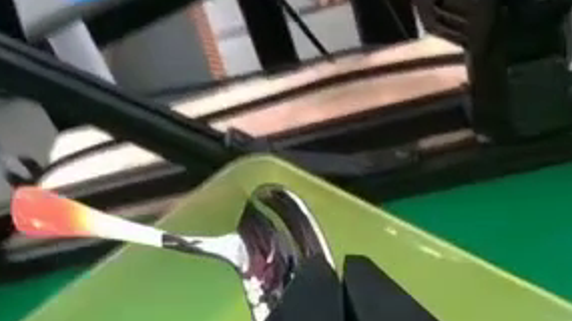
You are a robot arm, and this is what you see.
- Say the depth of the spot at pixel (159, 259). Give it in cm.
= 30.9
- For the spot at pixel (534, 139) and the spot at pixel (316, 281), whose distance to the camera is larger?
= spot at pixel (534, 139)
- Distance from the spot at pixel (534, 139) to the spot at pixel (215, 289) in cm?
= 18.7
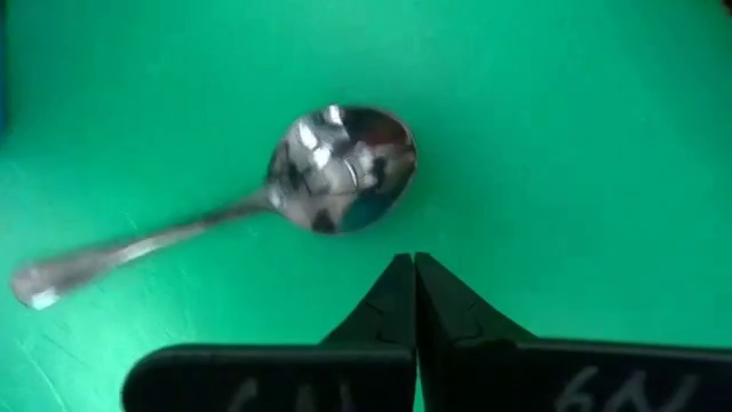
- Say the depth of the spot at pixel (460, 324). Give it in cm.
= 6.5
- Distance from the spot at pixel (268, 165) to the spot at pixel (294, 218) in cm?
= 2.2
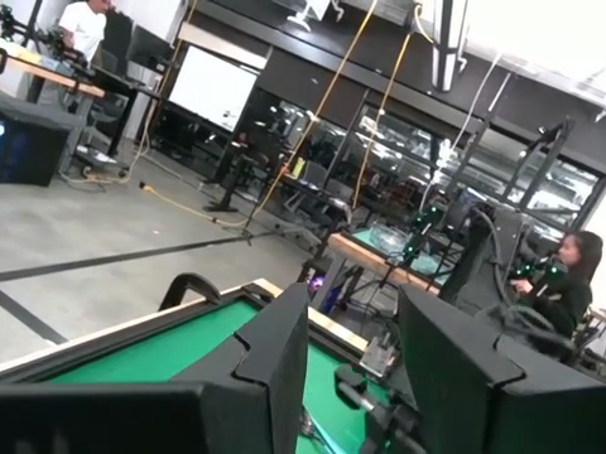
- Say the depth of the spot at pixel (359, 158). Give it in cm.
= 487.7
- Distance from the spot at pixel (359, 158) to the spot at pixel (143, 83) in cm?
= 246.5
